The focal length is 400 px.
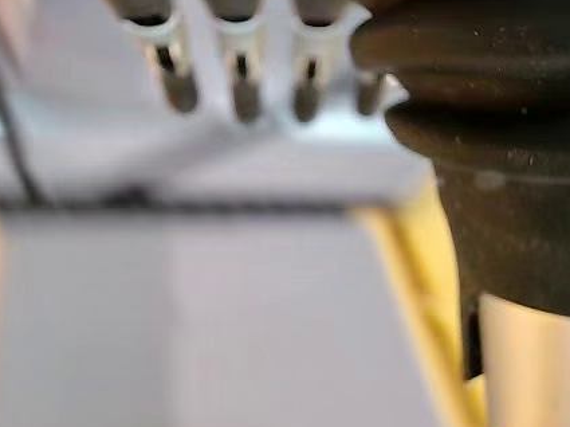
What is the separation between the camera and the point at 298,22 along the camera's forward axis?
135 mm

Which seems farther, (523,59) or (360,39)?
(360,39)

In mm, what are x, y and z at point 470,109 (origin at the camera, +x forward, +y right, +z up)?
(67, 29, 17)

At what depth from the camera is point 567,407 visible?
70 mm

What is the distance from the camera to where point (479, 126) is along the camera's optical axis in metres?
0.065

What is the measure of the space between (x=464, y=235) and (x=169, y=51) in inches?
4.49

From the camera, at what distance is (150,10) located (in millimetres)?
108

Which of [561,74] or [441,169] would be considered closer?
[561,74]

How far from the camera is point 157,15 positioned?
11.2 cm

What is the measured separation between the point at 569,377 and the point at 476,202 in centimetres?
3.1

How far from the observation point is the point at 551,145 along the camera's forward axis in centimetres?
5.6

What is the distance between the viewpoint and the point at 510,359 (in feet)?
0.247

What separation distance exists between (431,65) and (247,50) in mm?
94

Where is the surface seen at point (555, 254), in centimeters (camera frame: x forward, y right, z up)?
(6.4, 4.0, -0.6)

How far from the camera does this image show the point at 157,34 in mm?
126

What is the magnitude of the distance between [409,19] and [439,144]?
0.021 metres

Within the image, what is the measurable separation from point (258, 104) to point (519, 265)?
13.1 centimetres

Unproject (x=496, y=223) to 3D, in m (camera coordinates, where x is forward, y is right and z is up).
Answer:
(0.069, 0.034, -0.002)

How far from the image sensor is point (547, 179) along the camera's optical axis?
58mm
